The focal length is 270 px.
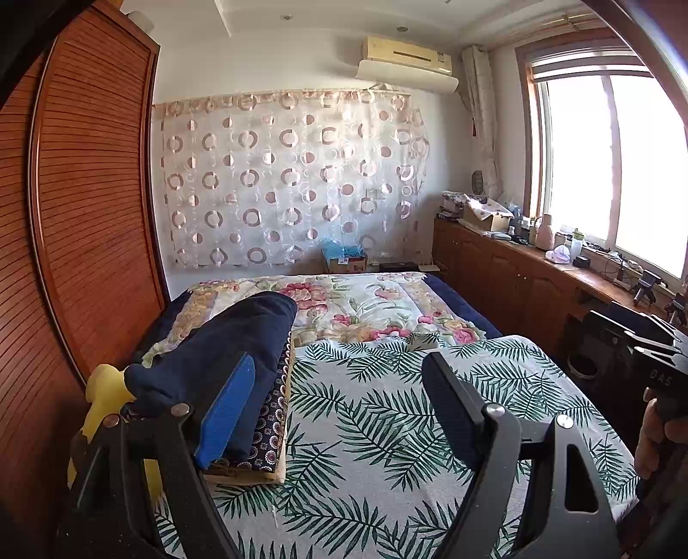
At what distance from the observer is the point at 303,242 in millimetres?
2070

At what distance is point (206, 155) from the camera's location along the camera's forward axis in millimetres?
1655

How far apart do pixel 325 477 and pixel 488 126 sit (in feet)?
7.82

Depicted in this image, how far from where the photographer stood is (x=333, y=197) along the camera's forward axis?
6.488 feet

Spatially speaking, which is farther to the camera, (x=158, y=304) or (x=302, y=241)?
(x=302, y=241)

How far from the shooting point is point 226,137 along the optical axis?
5.362 feet

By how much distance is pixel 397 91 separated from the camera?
168.7 centimetres

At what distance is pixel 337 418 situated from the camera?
331 mm

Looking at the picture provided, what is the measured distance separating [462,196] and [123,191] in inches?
84.97

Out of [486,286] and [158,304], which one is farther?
[486,286]

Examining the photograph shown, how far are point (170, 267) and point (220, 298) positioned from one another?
1167 millimetres

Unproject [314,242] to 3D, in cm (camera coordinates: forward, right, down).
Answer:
(208.3, -18.1, -37.4)

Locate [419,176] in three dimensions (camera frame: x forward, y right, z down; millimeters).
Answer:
(2002, 687, -945)

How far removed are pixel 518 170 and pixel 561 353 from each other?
4.508 ft

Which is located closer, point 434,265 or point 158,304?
point 158,304

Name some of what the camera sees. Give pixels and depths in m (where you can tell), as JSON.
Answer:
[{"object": "wooden wardrobe", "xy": [85, 194]}, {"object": "palm-leaf sheet", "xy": [388, 430], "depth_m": 0.310}, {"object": "floral quilt", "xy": [344, 309], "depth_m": 1.158}, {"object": "cluttered wooden cabinet", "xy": [537, 266], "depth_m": 1.165}]

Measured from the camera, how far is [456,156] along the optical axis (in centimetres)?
198.2

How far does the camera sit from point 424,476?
24.0 centimetres
